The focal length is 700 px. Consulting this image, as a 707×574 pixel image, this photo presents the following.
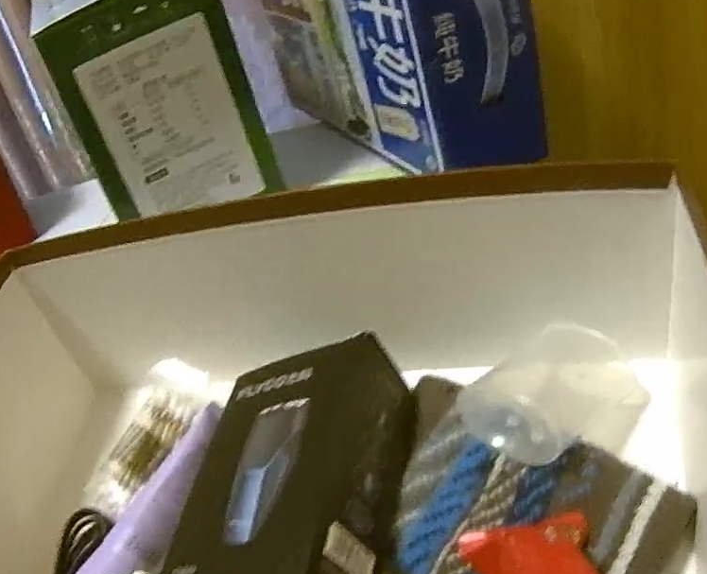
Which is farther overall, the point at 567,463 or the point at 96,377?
the point at 96,377

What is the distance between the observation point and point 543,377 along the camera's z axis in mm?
344

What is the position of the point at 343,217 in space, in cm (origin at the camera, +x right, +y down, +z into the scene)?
(-0.4, -3.2, 31.8)

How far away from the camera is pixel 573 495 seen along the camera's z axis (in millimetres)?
269

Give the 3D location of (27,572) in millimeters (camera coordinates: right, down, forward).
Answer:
(-180, 148, 333)

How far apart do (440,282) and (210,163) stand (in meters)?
0.251

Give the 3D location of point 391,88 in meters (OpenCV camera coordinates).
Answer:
(0.026, -0.141, 0.488)

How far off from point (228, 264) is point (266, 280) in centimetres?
2.0

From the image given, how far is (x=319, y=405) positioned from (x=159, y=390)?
0.529 ft

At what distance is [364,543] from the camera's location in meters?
0.259

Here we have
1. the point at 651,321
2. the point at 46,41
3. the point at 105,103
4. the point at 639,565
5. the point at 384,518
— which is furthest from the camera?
the point at 105,103

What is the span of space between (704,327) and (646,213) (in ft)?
0.203

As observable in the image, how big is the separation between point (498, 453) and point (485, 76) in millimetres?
265

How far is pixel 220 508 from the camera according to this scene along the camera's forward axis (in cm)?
27.4

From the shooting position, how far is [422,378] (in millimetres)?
333

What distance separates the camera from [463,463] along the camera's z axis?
29.6 cm

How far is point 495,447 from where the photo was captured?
293 millimetres

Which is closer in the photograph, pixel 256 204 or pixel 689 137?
pixel 256 204

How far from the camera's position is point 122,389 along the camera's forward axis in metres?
0.423

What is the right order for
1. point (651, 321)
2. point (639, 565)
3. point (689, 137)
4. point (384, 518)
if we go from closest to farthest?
1. point (639, 565)
2. point (384, 518)
3. point (651, 321)
4. point (689, 137)

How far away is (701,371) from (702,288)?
33mm

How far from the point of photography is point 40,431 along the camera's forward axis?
371mm

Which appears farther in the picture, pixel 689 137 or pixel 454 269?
pixel 689 137
